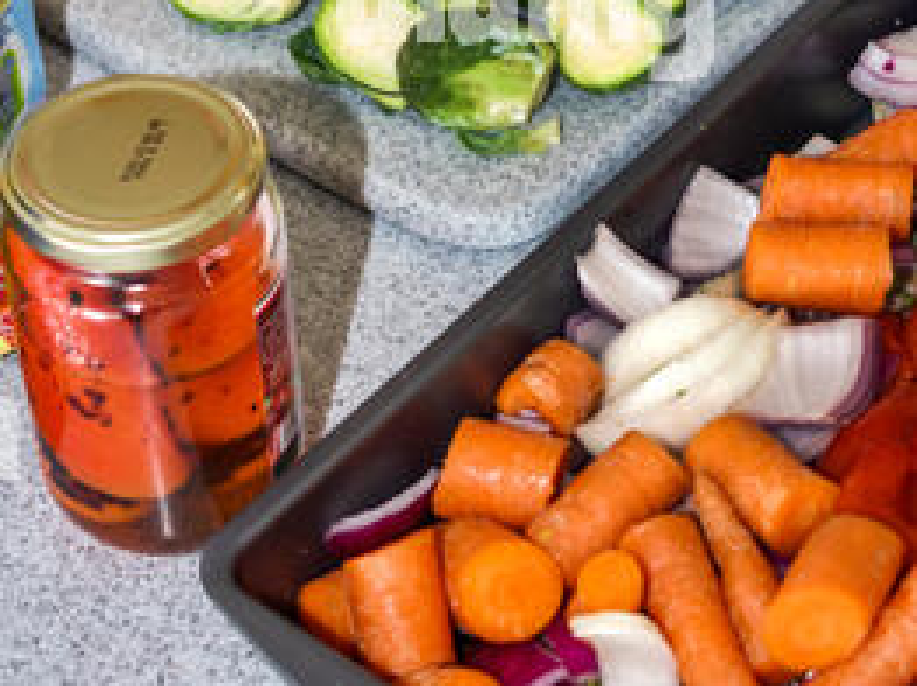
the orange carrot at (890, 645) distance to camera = 70.6 cm
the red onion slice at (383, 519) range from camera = 75.1 cm
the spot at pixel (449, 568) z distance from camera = 73.8 cm
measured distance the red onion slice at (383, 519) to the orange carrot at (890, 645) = 13.0 cm
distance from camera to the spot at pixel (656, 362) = 78.4 cm
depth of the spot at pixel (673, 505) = 75.8 cm
